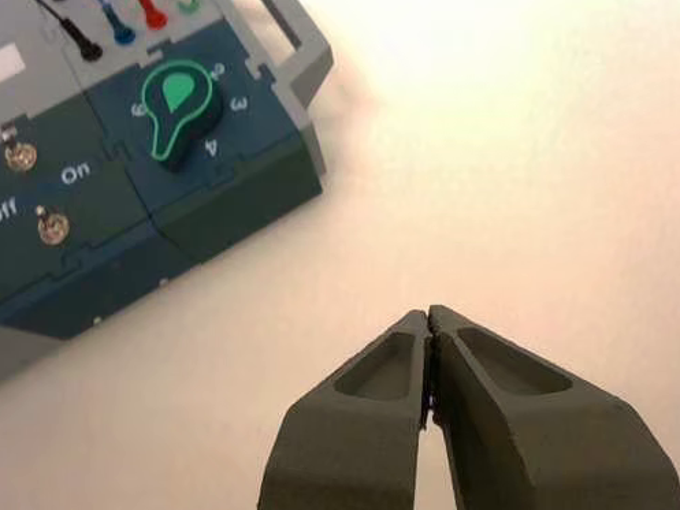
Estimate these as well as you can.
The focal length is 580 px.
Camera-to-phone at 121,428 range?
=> no phone in view
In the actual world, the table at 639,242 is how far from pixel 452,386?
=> 14 in
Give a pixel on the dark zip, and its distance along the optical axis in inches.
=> no dark zip visible
